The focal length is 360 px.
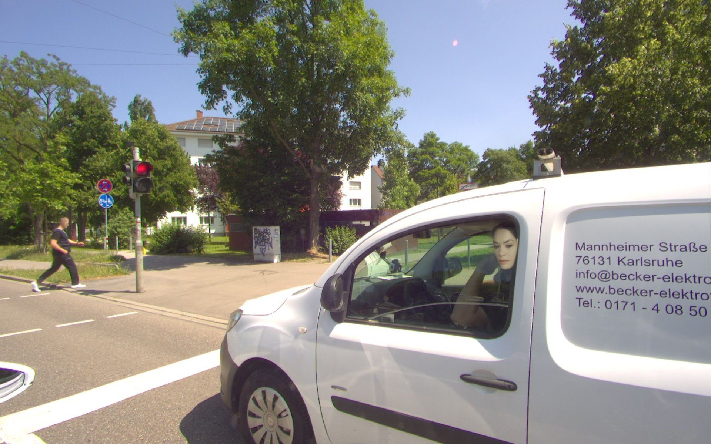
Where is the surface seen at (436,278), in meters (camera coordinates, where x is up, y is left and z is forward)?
(-0.44, -0.75, 3.37)

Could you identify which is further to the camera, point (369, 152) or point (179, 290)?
point (369, 152)

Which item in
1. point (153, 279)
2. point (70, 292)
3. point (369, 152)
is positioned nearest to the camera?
point (70, 292)

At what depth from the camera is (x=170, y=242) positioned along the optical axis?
1940 centimetres

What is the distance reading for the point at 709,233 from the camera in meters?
1.31

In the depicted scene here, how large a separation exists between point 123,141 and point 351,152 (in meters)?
23.5

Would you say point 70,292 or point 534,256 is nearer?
point 534,256

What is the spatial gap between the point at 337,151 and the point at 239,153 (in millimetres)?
4545

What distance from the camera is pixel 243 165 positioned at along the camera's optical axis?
1572 centimetres

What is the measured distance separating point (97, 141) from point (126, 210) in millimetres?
11342

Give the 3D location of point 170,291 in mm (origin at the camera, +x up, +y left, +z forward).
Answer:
(-1436, 4383, 8597)

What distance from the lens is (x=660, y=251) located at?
1.37m

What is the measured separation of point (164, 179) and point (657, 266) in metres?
32.6

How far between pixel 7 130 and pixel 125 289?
1020 inches

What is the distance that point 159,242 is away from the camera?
19.5 meters

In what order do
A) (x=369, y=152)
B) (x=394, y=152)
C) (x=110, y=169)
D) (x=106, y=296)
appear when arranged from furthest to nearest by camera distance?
(x=110, y=169) → (x=394, y=152) → (x=369, y=152) → (x=106, y=296)

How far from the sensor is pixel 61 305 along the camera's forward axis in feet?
24.6

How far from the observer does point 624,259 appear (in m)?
1.39

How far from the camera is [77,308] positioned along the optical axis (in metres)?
7.19

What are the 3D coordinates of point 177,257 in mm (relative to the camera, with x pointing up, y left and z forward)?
(-1285, 8236, 16833)

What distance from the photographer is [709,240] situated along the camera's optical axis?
1311mm

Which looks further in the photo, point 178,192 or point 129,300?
point 178,192

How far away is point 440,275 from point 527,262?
5.03 feet
